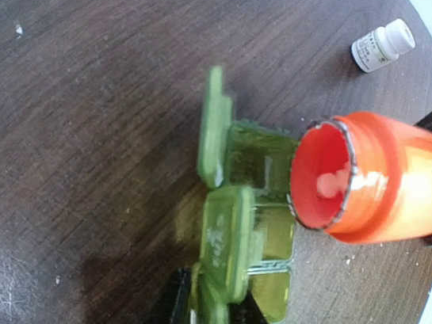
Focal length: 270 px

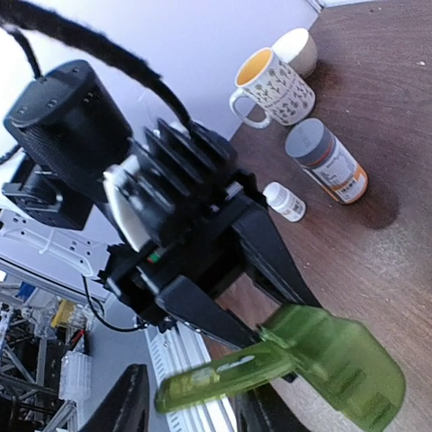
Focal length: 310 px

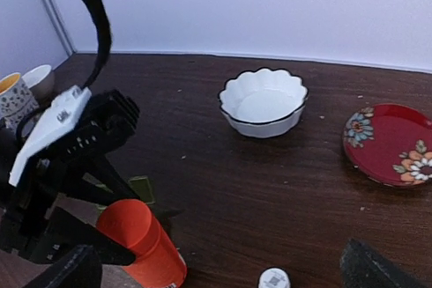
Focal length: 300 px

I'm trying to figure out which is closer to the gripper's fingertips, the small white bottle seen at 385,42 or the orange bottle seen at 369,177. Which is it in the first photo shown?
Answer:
orange bottle
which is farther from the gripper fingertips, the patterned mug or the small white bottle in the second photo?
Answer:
patterned mug
